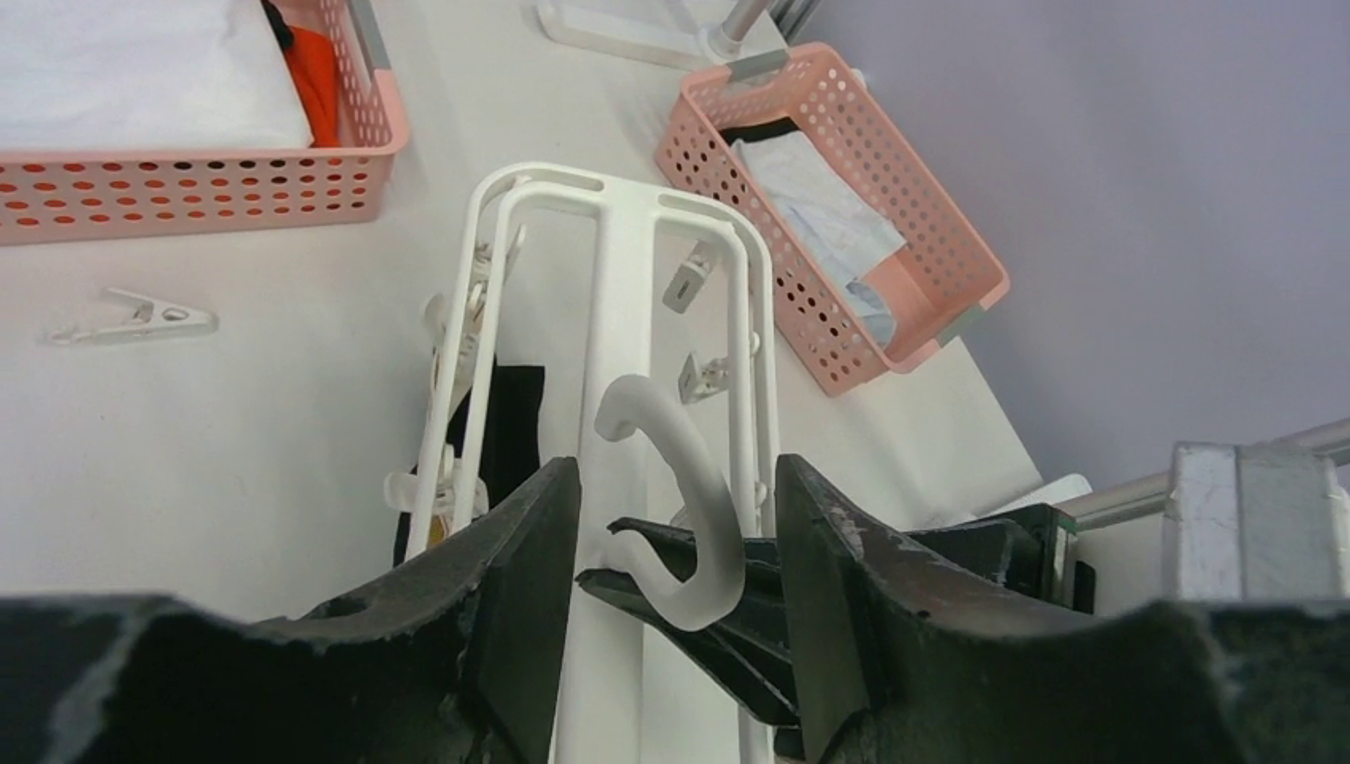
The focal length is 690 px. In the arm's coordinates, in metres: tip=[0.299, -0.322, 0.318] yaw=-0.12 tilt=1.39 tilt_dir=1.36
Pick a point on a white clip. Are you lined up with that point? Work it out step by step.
White clip: pixel (161, 319)
Going straight down, the gripper lands at: (457, 641)
Gap right in the image: about -0.187 m
Gap up in the image: about 0.160 m
Image right, in the arm's axes = (cos(yaw), sin(yaw)) = (cos(-0.12), sin(-0.12)) = (0.993, -0.120)
Image up, in the arm's axes = (-sin(yaw), cos(yaw)) = (0.120, 0.993)
Move = gap right * image right + gap up * image up = -0.187 * (0.993, -0.120) + 0.160 * (0.120, 0.993) = (-0.166, 0.181) m
New position = tip + move = (0.299, -0.322) + (-0.166, 0.181) = (0.133, -0.141) m
Distance to move = sqrt((-0.166)^2 + 0.181^2) = 0.246 m
Lined up (within 0.02 m)? 0.246 >= 0.02, so no
